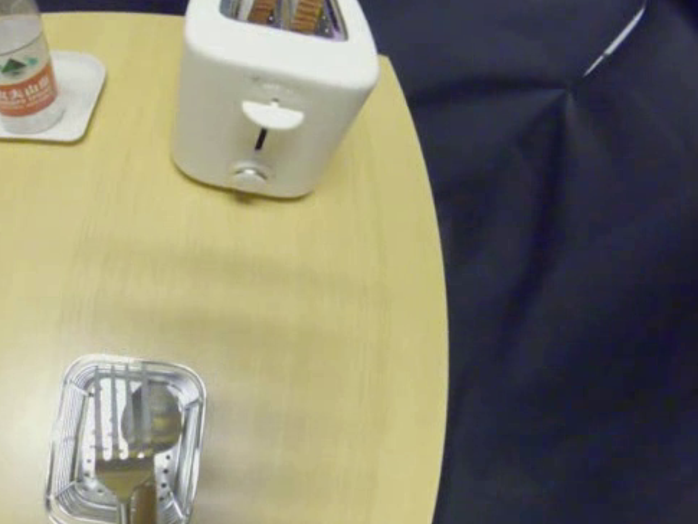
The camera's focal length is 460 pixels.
Need depth of pixel (337, 235) from the camera. Use cm. Use a full sentence.
Answer: Pixel (337, 235) is at a depth of 42.2cm.
Which is nearest the camera out of pixel (387, 295) and pixel (468, 121)? Use a full sentence.
Answer: Looking at pixel (387, 295) and pixel (468, 121), the camera sits closer to pixel (387, 295).
Please compare pixel (346, 474) and pixel (313, 252) and say which is nearer to the camera. Use a full sentence.
Answer: The nearer to the camera, of pixel (346, 474) and pixel (313, 252), is pixel (346, 474).
how far away is pixel (307, 350) from the camera in this shot
Use cm. Use a full sentence.
Answer: The scene depth at pixel (307, 350) is 36.2cm.
Estimate the camera's range to pixel (251, 402). Use cm. Use a full sentence.
Answer: The estimated depth of pixel (251, 402) from the camera is 32.5cm.
In three-dimensional space, how far apart are pixel (387, 295) and pixel (337, 235) in cm? Use a full sentence.
Answer: From pixel (387, 295) to pixel (337, 235) it is 7.5cm.
